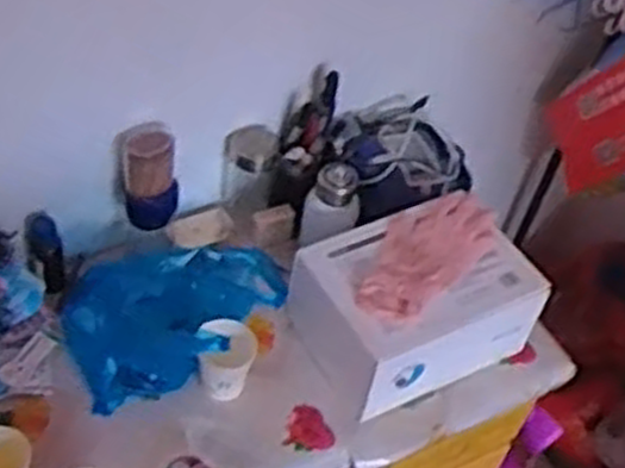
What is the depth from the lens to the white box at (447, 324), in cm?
115.4
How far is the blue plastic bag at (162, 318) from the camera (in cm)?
114.1
